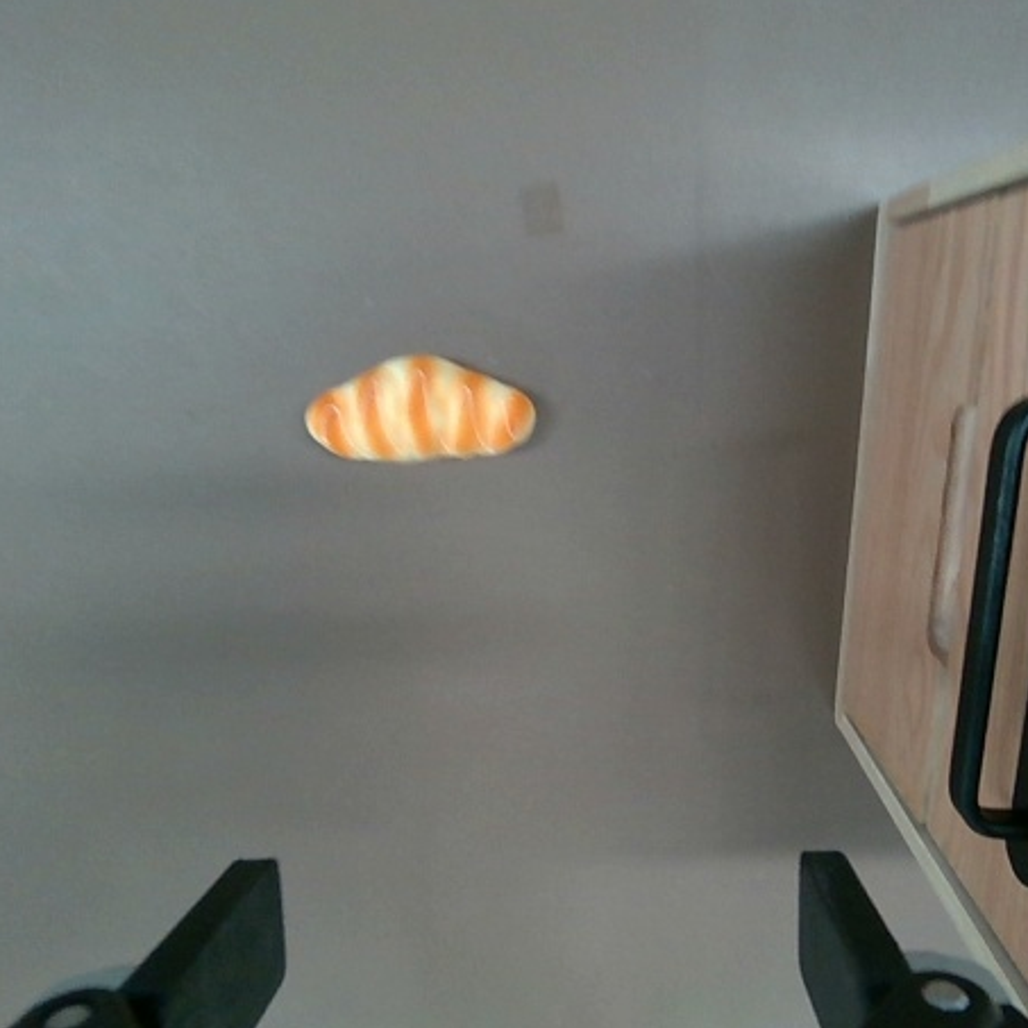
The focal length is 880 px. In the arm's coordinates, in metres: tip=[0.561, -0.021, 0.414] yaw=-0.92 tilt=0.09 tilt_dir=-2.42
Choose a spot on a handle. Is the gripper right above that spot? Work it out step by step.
Handle: at (1026, 827)
Where the gripper would land: (574, 465)
Gap right in the image ≈ 0.173 m
Gap up in the image ≈ -0.096 m
Image right, in the arm's axes = (cos(yaw), sin(yaw)) = (cos(-0.92), sin(-0.92)) = (0.606, -0.796)
Image up, in the arm's axes = (-sin(yaw), cos(yaw)) = (0.796, 0.606)
Move = gap right · image right + gap up · image up = 0.173 · (0.606, -0.796) + (-0.096) · (0.796, 0.606) = (0.028, -0.196) m
Target = tip + move = (0.561, -0.021) + (0.028, -0.196) = (0.589, -0.217) m
Distance to move = √(0.028² + (-0.196)²) = 0.198 m
Lined up (within 0.02 m)? 0.198 ≥ 0.02, so no
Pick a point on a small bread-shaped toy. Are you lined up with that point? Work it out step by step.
Small bread-shaped toy: at (420, 407)
Where the gripper would land: (574, 465)
Gap right in the image ≈ -0.089 m
Gap up in the image ≈ 0.041 m
Image right, in the arm's axes = (cos(yaw), sin(yaw)) = (cos(-0.92), sin(-0.92)) = (0.606, -0.796)
Image up, in the arm's axes = (-sin(yaw), cos(yaw)) = (0.796, 0.606)
Move = gap right · image right + gap up · image up = -0.089 · (0.606, -0.796) + 0.041 · (0.796, 0.606) = (-0.021, 0.096) m
Target = tip + move = (0.561, -0.021) + (-0.021, 0.096) = (0.540, 0.075) m
Distance to move = √((-0.021)² + 0.096²) = 0.098 m
Lined up (within 0.02 m)? 0.098 ≥ 0.02, so no
